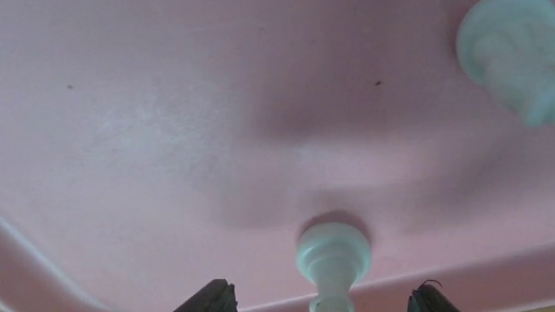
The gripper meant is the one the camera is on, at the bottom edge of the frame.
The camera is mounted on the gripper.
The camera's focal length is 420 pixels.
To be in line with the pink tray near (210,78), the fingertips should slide 1 inch to the left.
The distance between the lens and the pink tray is 3 inches.
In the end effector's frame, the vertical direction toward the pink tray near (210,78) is up.
